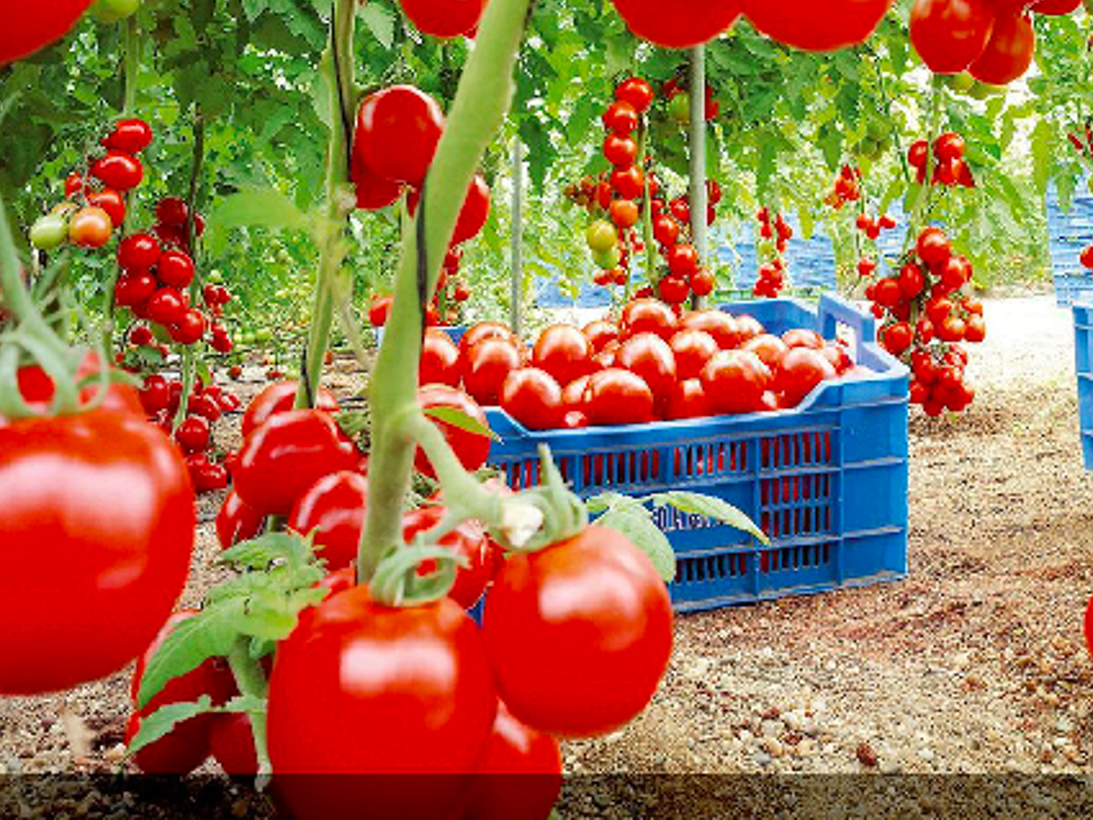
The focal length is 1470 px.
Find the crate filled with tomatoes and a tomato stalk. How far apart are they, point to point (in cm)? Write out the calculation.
Crate filled with tomatoes: pixel (711, 430), depth ≈ 128.4 cm
Tomato stalk: pixel (441, 224), depth ≈ 44.1 cm
Offset across the image ≈ 28.9 cm
Depth offset = 128.4 − 44.1 = 84.3 cm
Distance = √(offset across the image² + depth offset²) = √(28.9² + 84.3²) = 89.1 cm
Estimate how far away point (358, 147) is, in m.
0.62
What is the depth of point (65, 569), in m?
0.37
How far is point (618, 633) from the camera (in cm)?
42.9
